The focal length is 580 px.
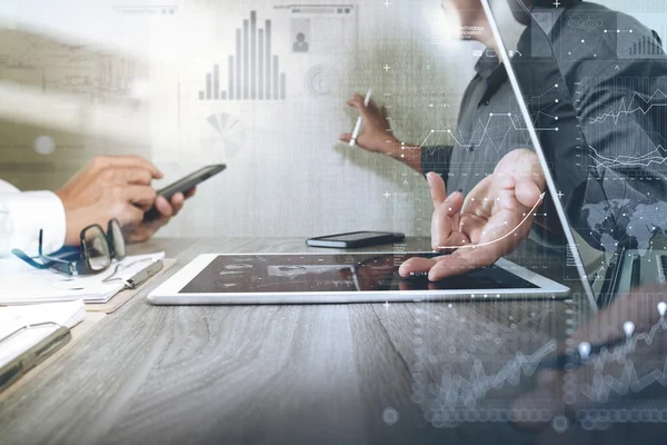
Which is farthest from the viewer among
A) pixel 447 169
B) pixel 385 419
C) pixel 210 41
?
pixel 210 41

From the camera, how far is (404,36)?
166 cm

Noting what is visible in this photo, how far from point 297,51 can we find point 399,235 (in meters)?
0.76

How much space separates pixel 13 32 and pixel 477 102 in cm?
140

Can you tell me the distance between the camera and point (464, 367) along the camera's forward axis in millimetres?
385

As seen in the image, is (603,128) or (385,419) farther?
(603,128)

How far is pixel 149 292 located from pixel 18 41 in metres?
1.38

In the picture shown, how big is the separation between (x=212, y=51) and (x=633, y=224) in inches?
50.6

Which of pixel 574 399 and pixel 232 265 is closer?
pixel 574 399

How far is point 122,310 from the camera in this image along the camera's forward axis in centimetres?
57

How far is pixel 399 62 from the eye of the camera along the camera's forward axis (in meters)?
1.68

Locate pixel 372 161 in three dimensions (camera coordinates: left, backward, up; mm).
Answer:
(-117, -1705, 179)

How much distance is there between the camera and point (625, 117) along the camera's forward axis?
29.5 inches

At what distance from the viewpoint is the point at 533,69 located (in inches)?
29.7

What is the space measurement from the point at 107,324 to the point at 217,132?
1.26 metres

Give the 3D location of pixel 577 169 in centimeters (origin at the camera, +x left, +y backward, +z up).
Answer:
(-30, -72, 7)

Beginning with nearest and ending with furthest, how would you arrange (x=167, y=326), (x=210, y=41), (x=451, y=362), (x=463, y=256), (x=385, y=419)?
(x=385, y=419)
(x=451, y=362)
(x=167, y=326)
(x=463, y=256)
(x=210, y=41)

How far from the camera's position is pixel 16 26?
1675 mm

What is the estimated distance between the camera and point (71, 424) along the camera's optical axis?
29 centimetres

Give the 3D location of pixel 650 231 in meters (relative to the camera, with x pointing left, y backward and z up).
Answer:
(-0.40, -0.72, -0.01)

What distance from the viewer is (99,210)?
3.79 ft

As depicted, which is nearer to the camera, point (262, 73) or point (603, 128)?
point (603, 128)

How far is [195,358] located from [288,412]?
0.12 m
